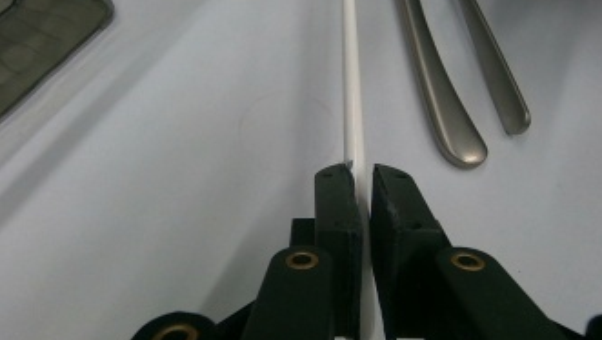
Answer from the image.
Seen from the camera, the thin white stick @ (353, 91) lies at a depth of 157 mm.
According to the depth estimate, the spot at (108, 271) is 131 mm from the camera.
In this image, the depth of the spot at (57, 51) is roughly 164 mm.
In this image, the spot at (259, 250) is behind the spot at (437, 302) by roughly 70 mm.
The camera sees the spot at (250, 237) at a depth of 138 mm.
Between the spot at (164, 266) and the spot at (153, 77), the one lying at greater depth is the spot at (153, 77).
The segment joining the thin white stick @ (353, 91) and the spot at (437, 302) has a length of 106 mm.
